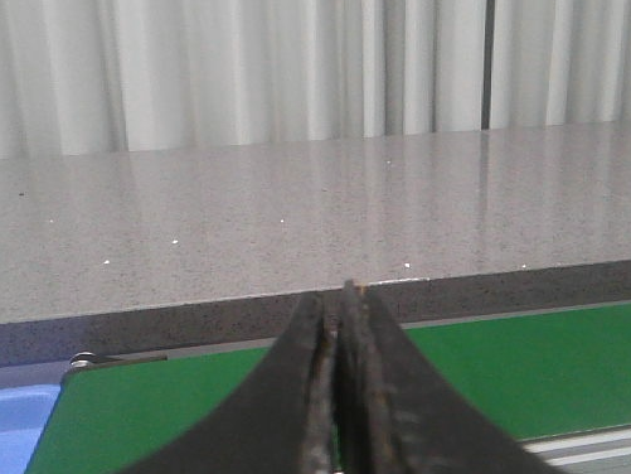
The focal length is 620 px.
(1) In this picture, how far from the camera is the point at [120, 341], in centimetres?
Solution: 55.5 cm
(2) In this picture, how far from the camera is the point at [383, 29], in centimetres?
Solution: 112.3 cm
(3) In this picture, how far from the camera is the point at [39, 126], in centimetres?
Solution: 112.6 cm
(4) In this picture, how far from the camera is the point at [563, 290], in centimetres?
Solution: 59.1 cm
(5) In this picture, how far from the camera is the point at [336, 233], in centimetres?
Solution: 68.9 cm
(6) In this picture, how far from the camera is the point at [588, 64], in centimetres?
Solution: 120.9 cm
